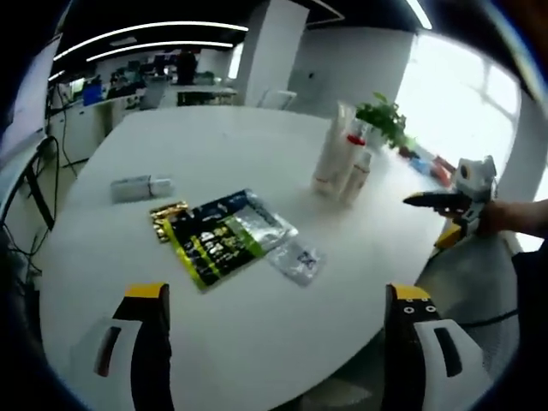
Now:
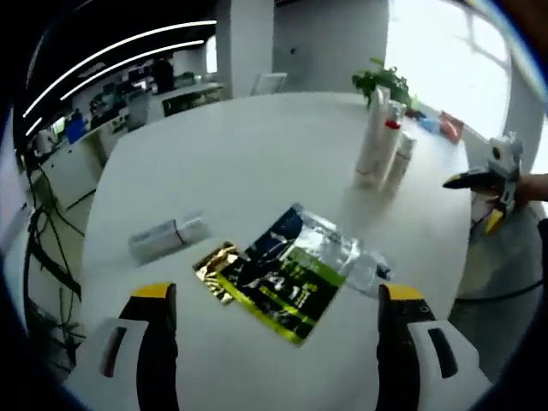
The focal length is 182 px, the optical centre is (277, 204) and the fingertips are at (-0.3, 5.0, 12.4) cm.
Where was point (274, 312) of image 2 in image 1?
[193, 257]
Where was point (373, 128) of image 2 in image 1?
[331, 138]
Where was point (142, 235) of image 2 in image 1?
[122, 180]
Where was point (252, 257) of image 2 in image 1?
[195, 215]
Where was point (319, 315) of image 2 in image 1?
[229, 272]
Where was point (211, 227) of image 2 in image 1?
[176, 190]
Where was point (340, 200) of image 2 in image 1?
[291, 197]
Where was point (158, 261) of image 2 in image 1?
[128, 203]
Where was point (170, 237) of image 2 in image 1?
[142, 187]
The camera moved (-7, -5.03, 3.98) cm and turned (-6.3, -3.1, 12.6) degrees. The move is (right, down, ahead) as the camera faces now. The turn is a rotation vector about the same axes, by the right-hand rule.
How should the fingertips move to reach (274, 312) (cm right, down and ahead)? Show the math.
Match in image 1: (193, 257)
Lens distortion: too large to triangulate
Estimated depth: about 16.5 cm
Right of the camera: about -0.4 cm
Down from the camera: about 11.2 cm
Offset = (right, down, depth) - fingertips = (-0.4, 11.2, 16.5) - (-0.3, 5.0, 12.4) = (-0.1, 6.2, 4.1) cm
Between the fingers? no
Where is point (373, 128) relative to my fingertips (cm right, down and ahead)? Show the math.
Match in image 1: (331, 138)
Lens distortion: too large to triangulate
Estimated depth: about 23.5 cm
Right of the camera: about 14.8 cm
Down from the camera: about -11.6 cm
Offset = (right, down, depth) - fingertips = (14.8, -11.6, 23.5) - (-0.3, 5.0, 12.4) = (15.1, -16.6, 11.1) cm
Between the fingers? no
